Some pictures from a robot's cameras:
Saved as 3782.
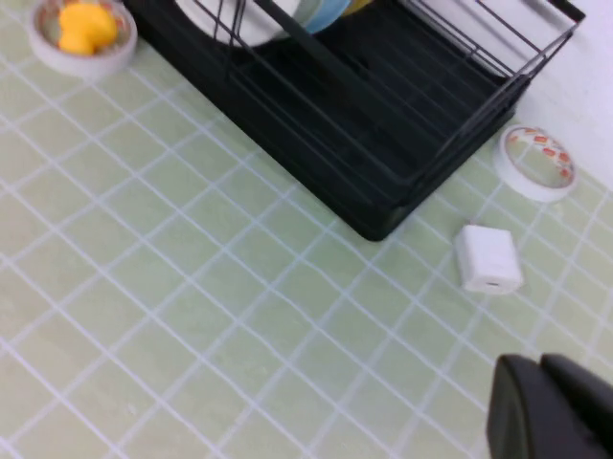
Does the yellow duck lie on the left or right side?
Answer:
left
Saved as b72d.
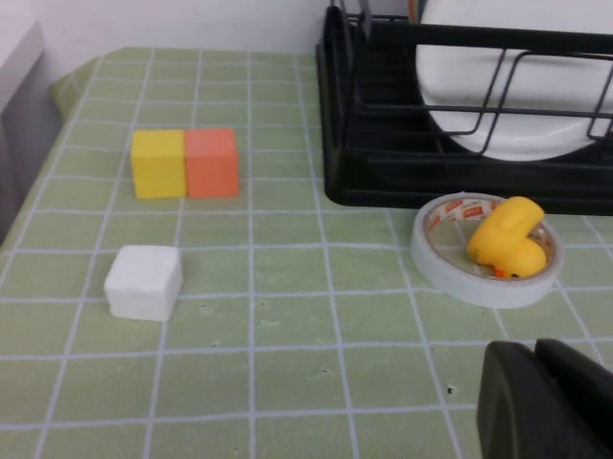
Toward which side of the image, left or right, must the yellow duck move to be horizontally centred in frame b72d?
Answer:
left
